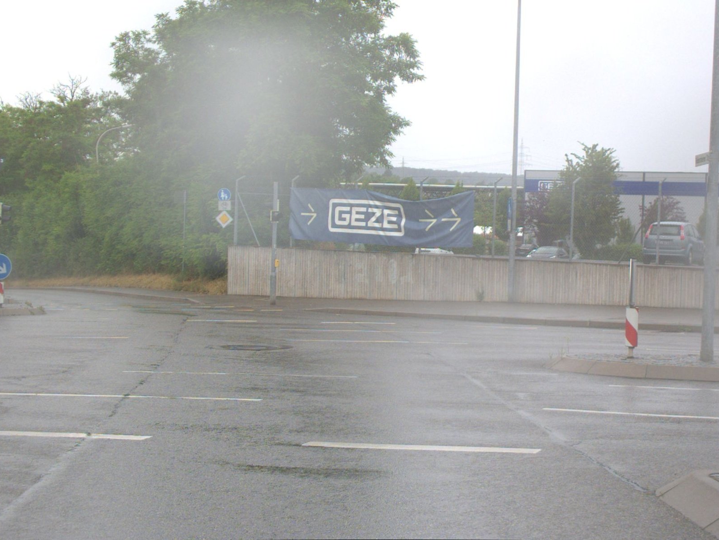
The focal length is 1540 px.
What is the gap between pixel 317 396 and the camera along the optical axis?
15896 mm

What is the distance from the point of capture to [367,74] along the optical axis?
48.1 meters

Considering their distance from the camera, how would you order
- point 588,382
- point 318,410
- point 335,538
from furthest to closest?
point 588,382 > point 318,410 > point 335,538

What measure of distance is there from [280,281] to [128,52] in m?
16.3

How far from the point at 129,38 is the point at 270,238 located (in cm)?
1445

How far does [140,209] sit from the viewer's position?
71.0 m

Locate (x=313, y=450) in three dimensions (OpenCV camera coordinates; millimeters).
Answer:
(-343, 1337, 11517)

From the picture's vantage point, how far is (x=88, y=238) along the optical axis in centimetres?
7989

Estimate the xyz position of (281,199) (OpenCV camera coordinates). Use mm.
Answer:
(-2530, -2273, 50036)

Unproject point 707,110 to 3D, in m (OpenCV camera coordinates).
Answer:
(4.45, -2.03, 19.63)

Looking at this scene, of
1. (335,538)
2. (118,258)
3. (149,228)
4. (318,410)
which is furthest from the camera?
(118,258)

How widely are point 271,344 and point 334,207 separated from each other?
20278 mm

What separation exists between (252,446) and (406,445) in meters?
1.20

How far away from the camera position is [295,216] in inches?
1931

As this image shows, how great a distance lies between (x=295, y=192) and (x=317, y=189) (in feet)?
11.6

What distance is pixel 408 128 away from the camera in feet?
161

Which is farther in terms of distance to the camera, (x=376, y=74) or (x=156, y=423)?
(x=376, y=74)

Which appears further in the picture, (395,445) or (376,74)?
(376,74)

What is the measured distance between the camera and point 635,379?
61.4 ft

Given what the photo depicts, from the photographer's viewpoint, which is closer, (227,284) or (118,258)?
(227,284)

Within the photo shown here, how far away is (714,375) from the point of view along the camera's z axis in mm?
18499

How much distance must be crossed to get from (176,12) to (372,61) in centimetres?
1119

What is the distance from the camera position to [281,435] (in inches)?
493
